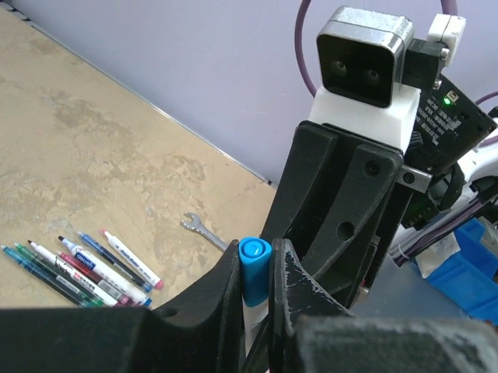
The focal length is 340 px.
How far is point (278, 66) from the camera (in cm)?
66.2
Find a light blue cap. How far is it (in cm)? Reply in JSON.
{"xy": [254, 246], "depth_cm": 12.3}
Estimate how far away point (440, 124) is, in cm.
22.3
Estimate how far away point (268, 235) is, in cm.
16.8
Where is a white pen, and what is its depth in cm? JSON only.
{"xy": [124, 250], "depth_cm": 44.1}
